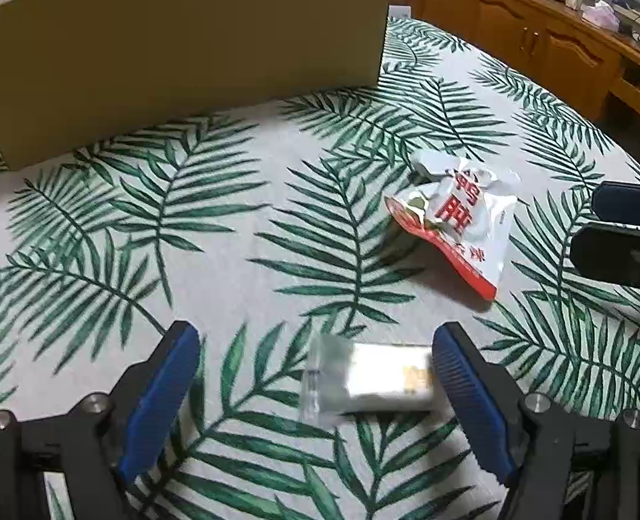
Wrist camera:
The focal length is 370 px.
Camera-to-spot at pixel (246,466) range? (in cm) Leave out the unit.
11.1
Could you estimate how far the spot at pixel (129,385) is from the camera? (in cm) Leave out the unit.
8.0
Do you think the spot at pixel (358,484) or the spot at pixel (31,123) is closer to the camera?
spot at pixel (358,484)
I want to know how far the spot at pixel (412,363) is from the camera. (in cm) Leave out the unit.
12.5
What's the length of the vector from the spot at pixel (358,484) to the spot at pixel (31,123)? (in cm) Leave out the unit.
27.8
Taking depth into account, what's the distance between the spot at pixel (299,169) and the spot at pixel (412,363)? (in cm) Leave out the unit.
12.9
Next, the distance between the spot at pixel (246,466) and the spot at pixel (129,385). (in cm) Leave out the unit.
5.5
